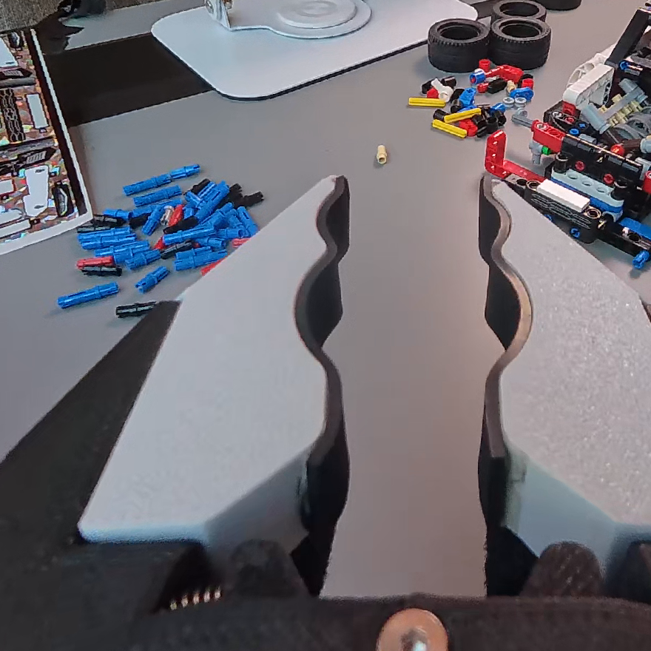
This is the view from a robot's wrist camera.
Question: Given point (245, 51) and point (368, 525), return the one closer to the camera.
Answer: point (368, 525)

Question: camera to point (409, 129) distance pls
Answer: approximately 347 millimeters

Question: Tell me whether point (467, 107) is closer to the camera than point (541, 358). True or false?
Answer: false

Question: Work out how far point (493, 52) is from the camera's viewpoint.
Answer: approximately 386 millimeters

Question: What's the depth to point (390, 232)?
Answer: approximately 291 millimeters

